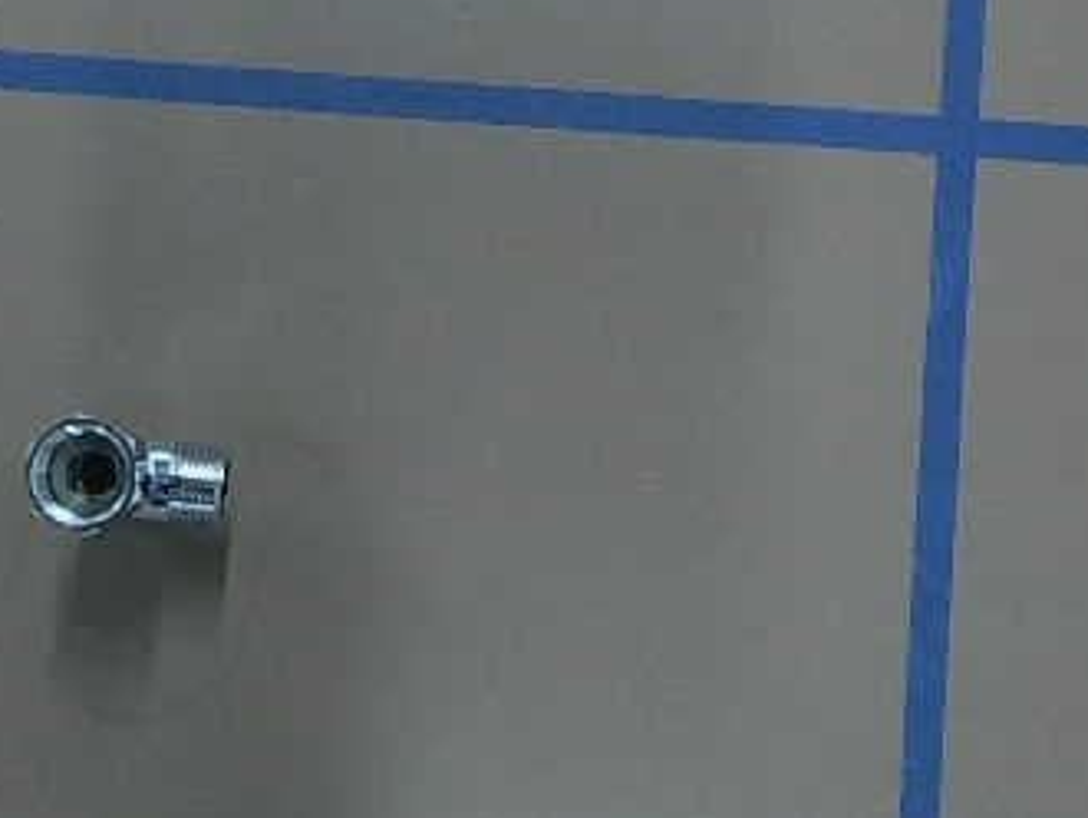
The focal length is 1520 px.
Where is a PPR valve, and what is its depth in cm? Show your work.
Pixel: (93, 473)
Edges: (28, 476), (229, 476)
Span in pixels = 229 - 28 = 201 px
Physical span ≈ 4.6 cm
Depth = focal length * physical span / span in pixels = 1520 * 4.6 / 201 = 34.8 cm
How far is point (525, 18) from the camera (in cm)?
39.2
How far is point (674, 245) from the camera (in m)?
0.388
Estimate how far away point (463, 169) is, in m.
0.390
